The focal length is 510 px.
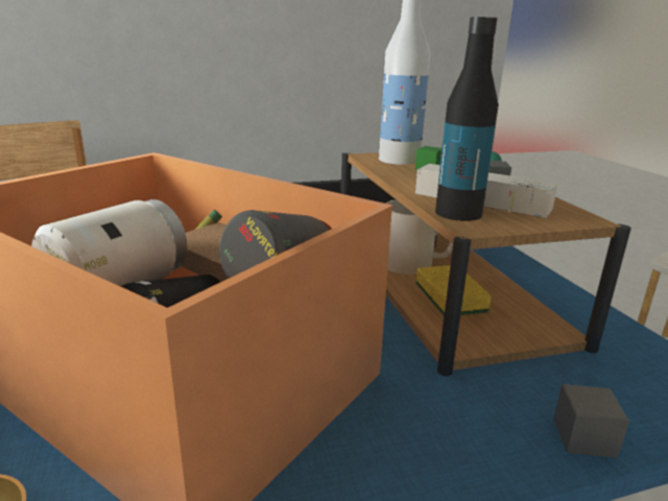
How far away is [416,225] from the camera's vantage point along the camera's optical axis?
839 mm

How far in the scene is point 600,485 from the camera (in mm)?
487

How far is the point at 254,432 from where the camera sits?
435mm

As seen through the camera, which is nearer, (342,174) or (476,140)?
(476,140)

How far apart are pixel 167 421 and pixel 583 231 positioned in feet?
1.682

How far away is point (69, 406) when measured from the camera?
455 millimetres

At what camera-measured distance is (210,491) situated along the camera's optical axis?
0.403 m

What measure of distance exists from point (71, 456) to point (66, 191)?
328mm

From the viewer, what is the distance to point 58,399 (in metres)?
0.464

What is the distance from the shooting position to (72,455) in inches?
19.25

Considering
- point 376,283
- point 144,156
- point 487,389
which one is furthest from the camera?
point 144,156

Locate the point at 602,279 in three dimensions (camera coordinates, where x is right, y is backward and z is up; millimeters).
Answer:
(346, -655, -37)

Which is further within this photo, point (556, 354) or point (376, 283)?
point (556, 354)

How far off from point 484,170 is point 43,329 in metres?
0.494

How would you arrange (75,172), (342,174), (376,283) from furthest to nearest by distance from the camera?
1. (342,174)
2. (75,172)
3. (376,283)

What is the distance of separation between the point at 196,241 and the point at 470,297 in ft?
1.308

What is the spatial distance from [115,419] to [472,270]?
2.131 feet

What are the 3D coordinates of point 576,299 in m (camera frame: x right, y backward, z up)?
(0.398, -0.836, -0.080)

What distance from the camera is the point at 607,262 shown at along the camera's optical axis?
64.4 cm

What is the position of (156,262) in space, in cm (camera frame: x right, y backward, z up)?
(-17.1, -48.8, -1.2)

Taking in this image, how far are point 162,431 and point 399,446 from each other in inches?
10.08

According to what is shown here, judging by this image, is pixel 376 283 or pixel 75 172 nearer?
pixel 376 283

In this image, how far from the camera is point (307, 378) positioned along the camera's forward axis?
0.488 metres
